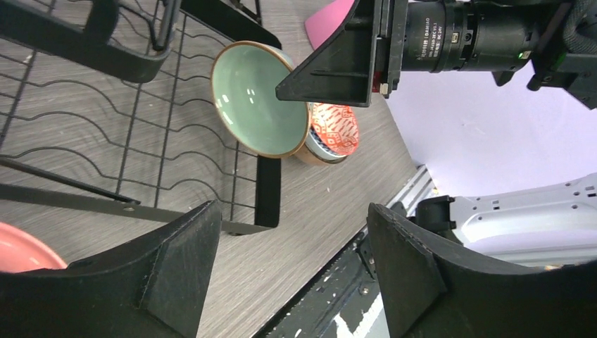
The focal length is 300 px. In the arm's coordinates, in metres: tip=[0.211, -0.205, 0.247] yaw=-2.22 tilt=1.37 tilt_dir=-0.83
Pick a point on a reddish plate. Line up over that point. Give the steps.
Reddish plate: at (334, 124)
Where the gripper would land: (148, 259)
Gap right in the image ~ 0.214 m
Gap up in the image ~ 0.214 m
Image right, in the arm's axes = (cos(yaw), sin(yaw)) = (cos(-2.22), sin(-2.22)) = (-0.605, -0.797)
Image up, in the arm's axes = (-sin(yaw), cos(yaw)) = (0.797, -0.605)
Move = gap right * image right + gap up * image up = 0.214 * (-0.605, -0.797) + 0.214 * (0.797, -0.605) = (0.041, -0.300) m
New position = tip + move = (0.211, -0.205) + (0.041, -0.300) = (0.252, -0.505) m
Distance to move = sqrt(0.041**2 + (-0.300)**2) = 0.303 m
Lined up before the move (within 0.02 m)? 0.303 >= 0.02, so no
